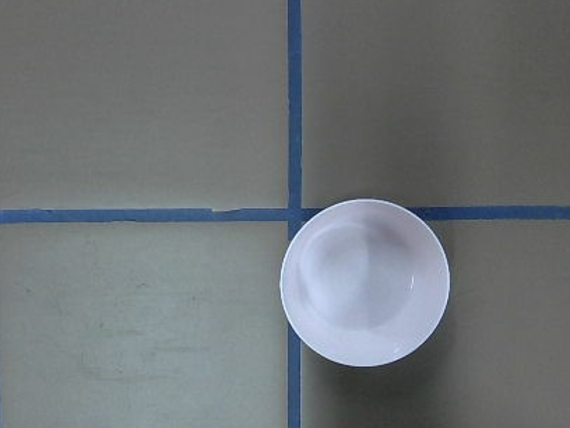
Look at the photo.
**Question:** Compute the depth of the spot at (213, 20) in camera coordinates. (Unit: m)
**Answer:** roughly 0.492 m

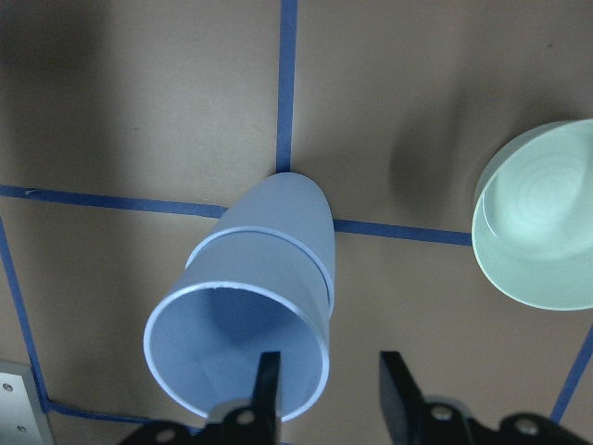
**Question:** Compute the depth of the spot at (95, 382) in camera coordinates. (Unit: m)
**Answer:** roughly 0.418 m

